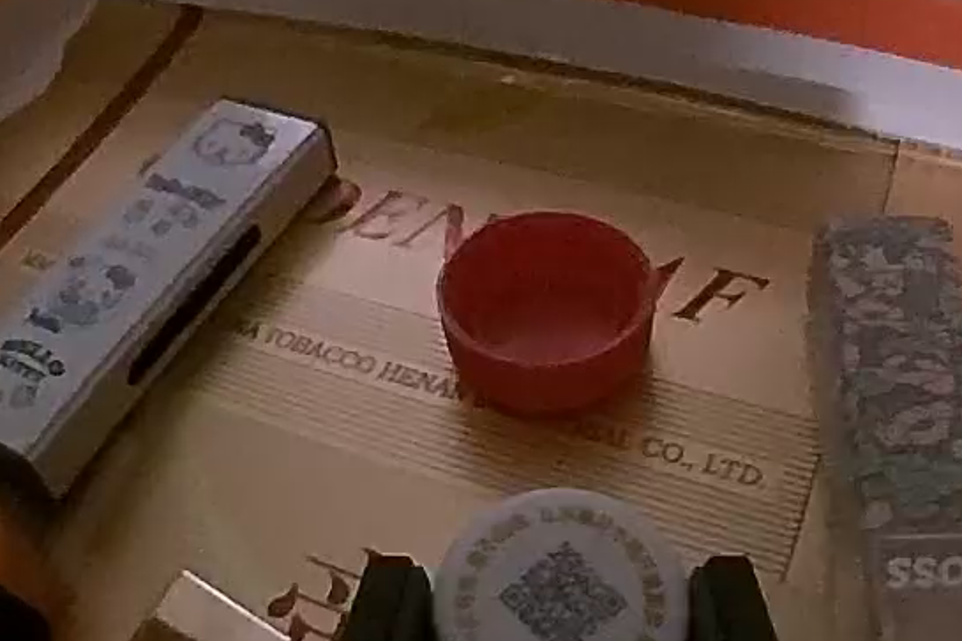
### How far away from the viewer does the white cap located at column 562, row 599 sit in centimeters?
Close to 11.8 cm.

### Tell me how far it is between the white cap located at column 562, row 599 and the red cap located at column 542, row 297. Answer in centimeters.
Best guess: 5.0 cm.

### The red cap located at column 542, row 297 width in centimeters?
2.9 cm wide.

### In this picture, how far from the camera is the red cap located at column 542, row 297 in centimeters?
About 15.5 cm.

